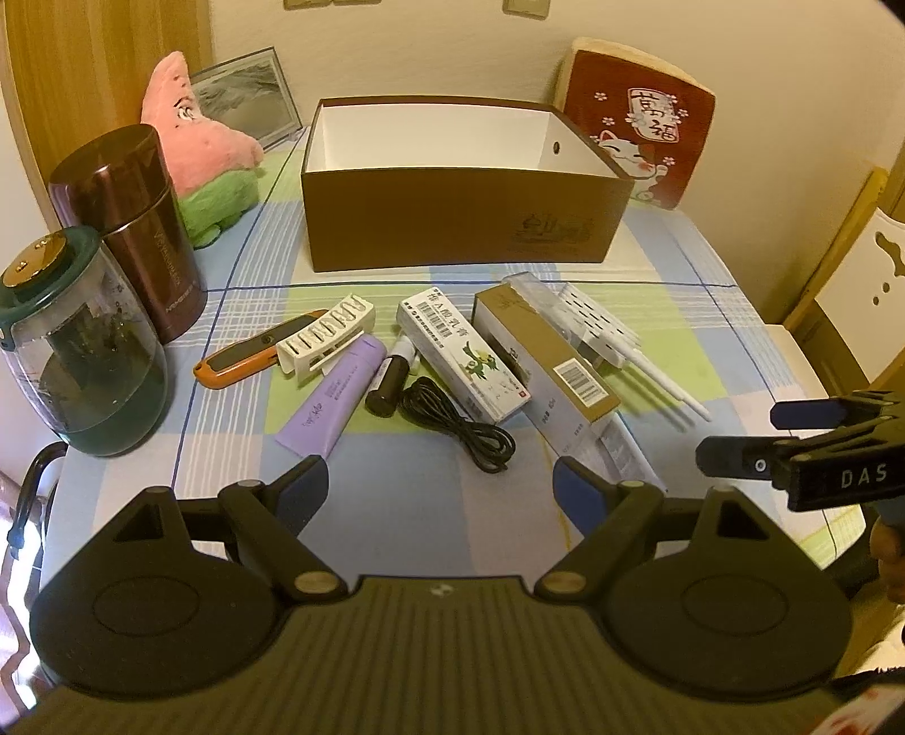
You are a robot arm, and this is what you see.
Pulling the purple tube at (315, 427) to centre it in the picture: is the trailing edge its right or left side?
left
If a cloth is pulled across the picture starting from the left edge, which gets covered first: the brown flask at (114, 185) or the purple tube at (315, 427)?
the brown flask
Would a block dropped immediately to the image-right of the white clip at (303, 353) crowd the space between the white clip at (303, 353) and the brown flask at (114, 185)?
no
If the white clip at (303, 353) were pushed a little toward the right edge of the frame, would it get farther from the centre?
no
Pushing a blind up over this picture from the bottom, which disappears first: the white clip at (303, 353) or the brown flask at (114, 185)?
the white clip
